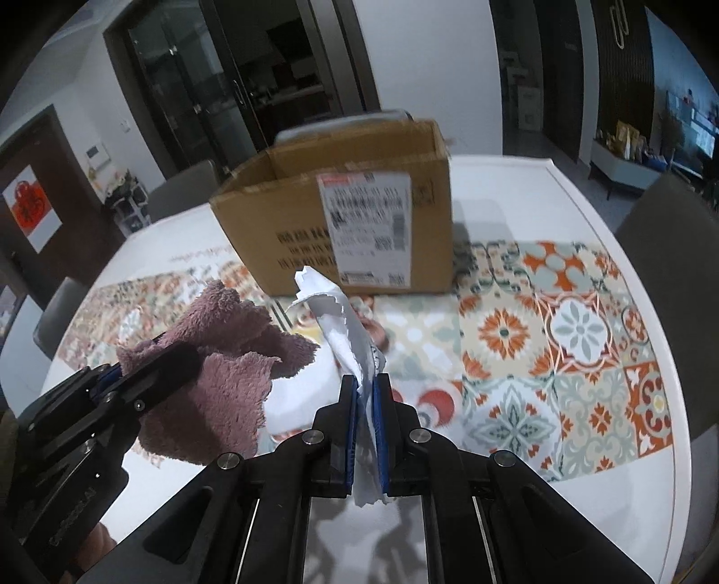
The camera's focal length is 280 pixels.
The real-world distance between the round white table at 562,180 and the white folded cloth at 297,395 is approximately 57.3 centimeters.
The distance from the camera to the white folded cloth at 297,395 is 25.0 centimeters.
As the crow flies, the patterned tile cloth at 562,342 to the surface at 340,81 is 154.0 centimeters.
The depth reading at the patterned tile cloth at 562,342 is 22.2 centimeters.
